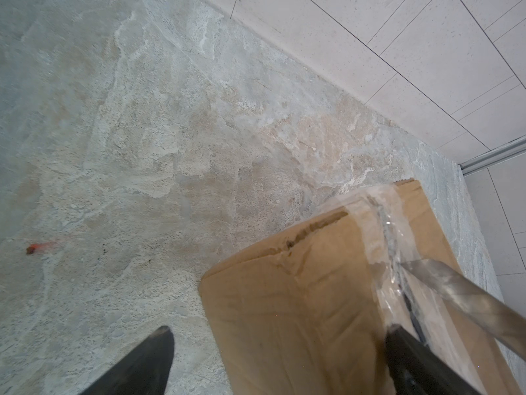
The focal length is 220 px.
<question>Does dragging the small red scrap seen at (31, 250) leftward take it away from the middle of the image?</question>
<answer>yes</answer>
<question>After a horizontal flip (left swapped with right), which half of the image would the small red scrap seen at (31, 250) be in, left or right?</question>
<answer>right</answer>
